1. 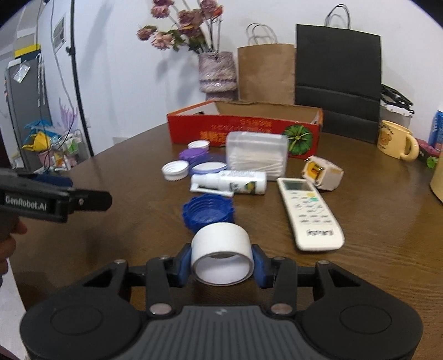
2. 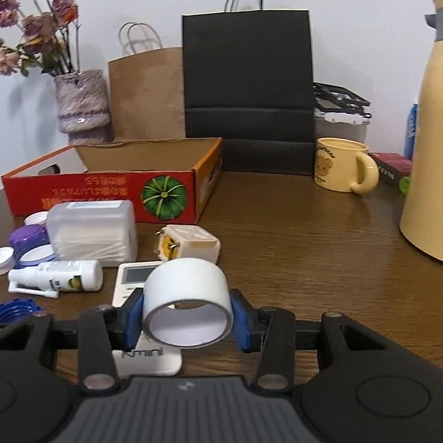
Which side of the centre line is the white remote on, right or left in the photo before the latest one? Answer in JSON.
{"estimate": "right"}
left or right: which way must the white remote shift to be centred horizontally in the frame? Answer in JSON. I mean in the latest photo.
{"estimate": "right"}
